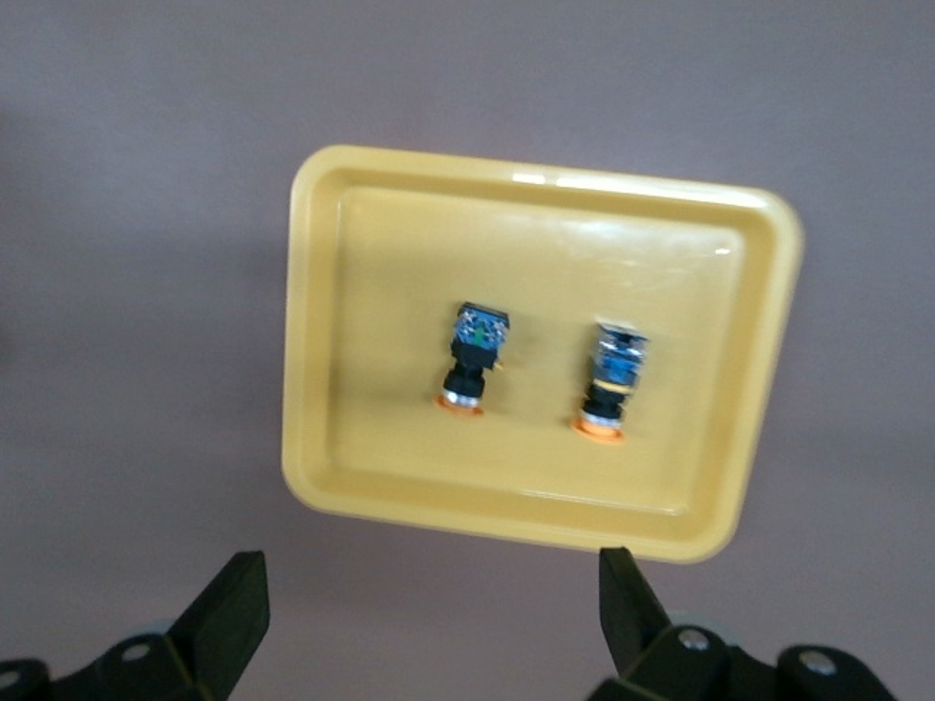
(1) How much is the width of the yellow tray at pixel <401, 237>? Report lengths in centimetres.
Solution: 33.4
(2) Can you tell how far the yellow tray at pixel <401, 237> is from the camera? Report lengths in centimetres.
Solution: 40.4
